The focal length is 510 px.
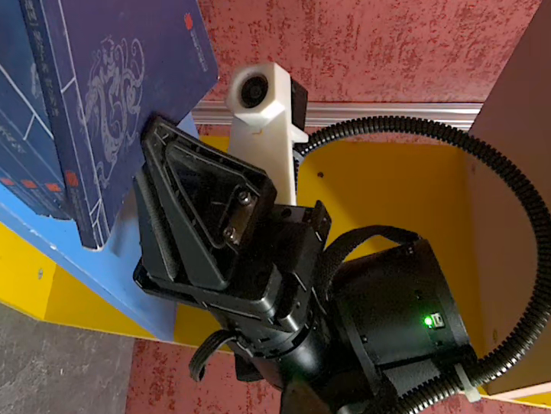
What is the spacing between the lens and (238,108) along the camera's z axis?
0.32 meters

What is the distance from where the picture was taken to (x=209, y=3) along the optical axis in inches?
27.55

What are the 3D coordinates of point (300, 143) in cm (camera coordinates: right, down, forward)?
(1.4, -4.0, 35.1)

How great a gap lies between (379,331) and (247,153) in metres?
0.12

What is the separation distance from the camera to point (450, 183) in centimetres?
53.4

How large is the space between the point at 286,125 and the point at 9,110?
0.20 meters

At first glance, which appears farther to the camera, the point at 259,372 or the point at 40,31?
the point at 259,372

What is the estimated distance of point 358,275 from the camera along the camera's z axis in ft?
1.11

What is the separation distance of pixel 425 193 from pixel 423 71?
40.1cm

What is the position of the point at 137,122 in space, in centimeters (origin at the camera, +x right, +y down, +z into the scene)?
(-6.0, -3.4, 21.7)

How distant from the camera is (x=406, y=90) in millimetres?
938

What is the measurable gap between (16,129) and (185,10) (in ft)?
0.43

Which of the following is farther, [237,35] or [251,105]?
[237,35]

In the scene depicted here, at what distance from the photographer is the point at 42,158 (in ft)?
0.52

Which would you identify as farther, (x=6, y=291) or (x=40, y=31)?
(x=6, y=291)

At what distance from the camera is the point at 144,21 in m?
0.20

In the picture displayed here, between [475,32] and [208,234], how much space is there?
0.64 m

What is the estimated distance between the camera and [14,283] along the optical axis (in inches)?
17.00

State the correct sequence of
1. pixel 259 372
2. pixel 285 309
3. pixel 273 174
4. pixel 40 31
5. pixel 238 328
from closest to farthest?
1. pixel 40 31
2. pixel 285 309
3. pixel 238 328
4. pixel 273 174
5. pixel 259 372

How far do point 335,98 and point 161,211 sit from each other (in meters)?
0.76

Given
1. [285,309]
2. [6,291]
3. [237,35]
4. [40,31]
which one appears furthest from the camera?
[237,35]

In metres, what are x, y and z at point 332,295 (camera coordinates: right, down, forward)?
(0.029, 0.046, 0.338)

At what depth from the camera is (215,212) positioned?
0.881 feet
